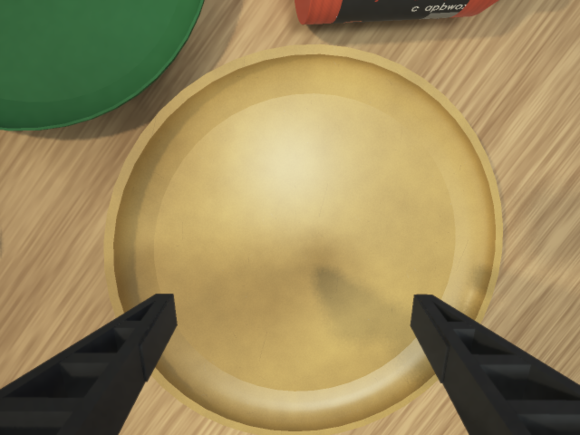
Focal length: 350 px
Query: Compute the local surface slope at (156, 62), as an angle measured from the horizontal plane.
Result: 35°
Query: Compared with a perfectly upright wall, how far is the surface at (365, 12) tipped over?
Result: 12°
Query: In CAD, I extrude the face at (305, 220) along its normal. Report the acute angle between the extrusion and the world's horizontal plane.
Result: 90°
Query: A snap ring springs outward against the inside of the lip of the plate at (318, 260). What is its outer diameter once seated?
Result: 22.4 cm
